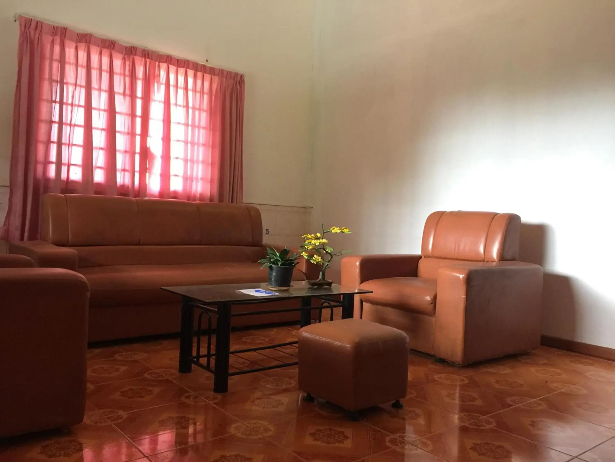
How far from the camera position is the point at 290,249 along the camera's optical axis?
4.06m

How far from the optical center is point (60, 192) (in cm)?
405

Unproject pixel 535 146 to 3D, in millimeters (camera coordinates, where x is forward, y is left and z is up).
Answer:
(3852, -1718, 636)

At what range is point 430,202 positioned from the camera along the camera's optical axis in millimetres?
4629

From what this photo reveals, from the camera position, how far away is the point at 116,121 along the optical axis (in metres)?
4.39

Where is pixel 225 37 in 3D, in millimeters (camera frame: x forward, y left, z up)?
(5191, 832, 1965)

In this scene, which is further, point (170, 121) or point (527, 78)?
point (170, 121)

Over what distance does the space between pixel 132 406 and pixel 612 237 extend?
3110 millimetres

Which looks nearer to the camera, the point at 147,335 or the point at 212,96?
the point at 147,335

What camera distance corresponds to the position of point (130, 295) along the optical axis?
3.24 m

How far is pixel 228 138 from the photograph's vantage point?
511 cm

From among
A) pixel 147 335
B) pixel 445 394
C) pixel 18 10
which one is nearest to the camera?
pixel 445 394

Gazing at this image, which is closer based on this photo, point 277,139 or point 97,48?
point 97,48

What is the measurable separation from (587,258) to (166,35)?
13.1ft

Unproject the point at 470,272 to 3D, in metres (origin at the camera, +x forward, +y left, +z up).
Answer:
(2.98, -0.95, -0.24)

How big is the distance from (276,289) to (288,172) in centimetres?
313

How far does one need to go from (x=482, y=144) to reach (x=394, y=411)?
8.75 feet

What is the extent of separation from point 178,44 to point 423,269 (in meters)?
3.08

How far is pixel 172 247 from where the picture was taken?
13.4 feet

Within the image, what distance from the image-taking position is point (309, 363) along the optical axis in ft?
7.69

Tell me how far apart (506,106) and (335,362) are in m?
2.81

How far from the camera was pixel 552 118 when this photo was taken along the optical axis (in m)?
3.75

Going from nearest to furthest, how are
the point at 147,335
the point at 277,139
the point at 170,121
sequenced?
the point at 147,335 → the point at 170,121 → the point at 277,139
